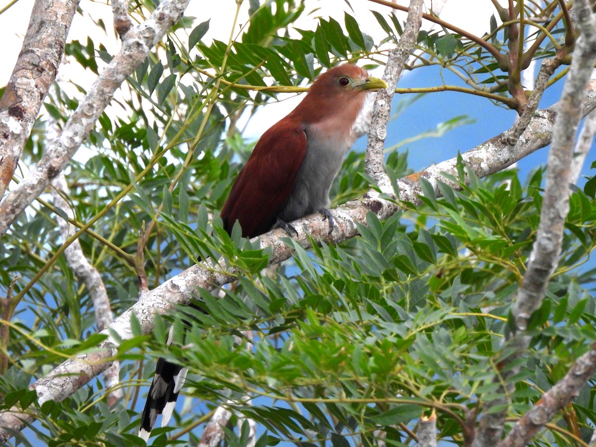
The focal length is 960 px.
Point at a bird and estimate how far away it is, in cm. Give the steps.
Position in the image: (282, 186)
Endpoints: (139, 433), (356, 66)
Apparent size = √((356 - 139)² + (433 - 66)²) = 426 px
Actual size ≈ 42.0 cm
Distance = focal length · actual size / apparent size = 960 · 42.0 / 426 = 94.6 cm
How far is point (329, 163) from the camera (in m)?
0.952
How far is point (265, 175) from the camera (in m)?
0.916
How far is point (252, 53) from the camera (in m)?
0.797
